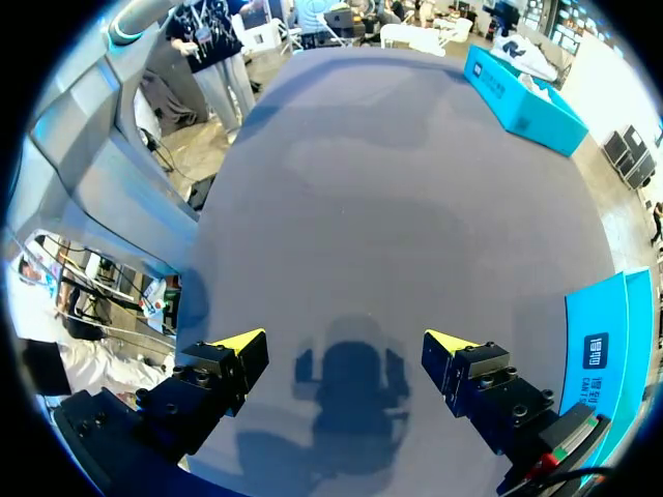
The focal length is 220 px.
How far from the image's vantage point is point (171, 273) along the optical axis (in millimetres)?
654

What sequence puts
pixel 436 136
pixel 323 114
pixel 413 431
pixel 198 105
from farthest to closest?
pixel 198 105 > pixel 323 114 > pixel 436 136 > pixel 413 431

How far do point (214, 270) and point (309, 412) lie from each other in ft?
0.77

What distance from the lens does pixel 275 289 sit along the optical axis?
0.27 meters

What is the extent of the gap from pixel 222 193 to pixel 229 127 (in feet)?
5.03

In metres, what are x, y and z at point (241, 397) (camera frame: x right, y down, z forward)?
(-0.047, 0.064, 0.074)

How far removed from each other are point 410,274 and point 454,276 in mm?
60

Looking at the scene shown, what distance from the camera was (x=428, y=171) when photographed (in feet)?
1.05

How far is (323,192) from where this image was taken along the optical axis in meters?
0.32

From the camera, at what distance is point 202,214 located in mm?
320

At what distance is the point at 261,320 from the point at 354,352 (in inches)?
4.83

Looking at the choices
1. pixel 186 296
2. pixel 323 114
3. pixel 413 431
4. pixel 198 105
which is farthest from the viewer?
pixel 198 105

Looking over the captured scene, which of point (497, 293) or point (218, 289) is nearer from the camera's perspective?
point (497, 293)

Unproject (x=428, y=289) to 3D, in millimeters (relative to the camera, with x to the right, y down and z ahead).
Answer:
(103, 43, 256)

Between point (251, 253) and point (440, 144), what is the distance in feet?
1.24

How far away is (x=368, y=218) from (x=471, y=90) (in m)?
0.60

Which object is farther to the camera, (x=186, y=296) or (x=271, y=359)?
(x=186, y=296)

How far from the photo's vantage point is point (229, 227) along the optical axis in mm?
306

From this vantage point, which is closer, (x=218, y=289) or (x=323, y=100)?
(x=218, y=289)

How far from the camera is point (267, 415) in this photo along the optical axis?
0.682 ft

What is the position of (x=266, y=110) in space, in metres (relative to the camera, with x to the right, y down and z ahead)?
(-0.194, -0.354, 0.422)

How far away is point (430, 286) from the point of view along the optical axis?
0.26 m

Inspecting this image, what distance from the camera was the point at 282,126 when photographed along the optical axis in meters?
0.39
